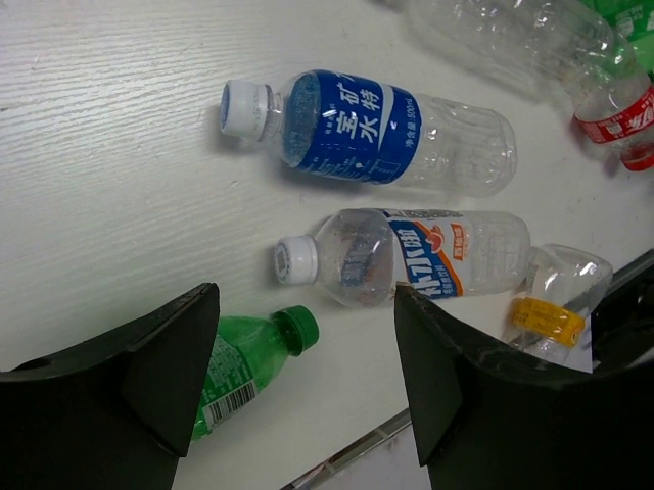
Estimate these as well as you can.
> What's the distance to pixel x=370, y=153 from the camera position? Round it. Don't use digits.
Twenty-four centimetres.
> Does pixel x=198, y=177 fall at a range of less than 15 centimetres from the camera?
No.
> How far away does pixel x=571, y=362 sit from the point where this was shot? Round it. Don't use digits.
Forty-five centimetres.
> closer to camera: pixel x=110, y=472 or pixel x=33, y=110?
Pixel x=110, y=472.
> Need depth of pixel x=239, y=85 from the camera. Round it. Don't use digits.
Twenty-one centimetres.
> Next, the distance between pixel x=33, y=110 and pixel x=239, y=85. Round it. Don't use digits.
Eleven centimetres.
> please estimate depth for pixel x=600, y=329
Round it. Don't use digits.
Forty-six centimetres.
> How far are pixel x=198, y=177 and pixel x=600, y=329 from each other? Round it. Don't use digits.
Forty-eight centimetres.
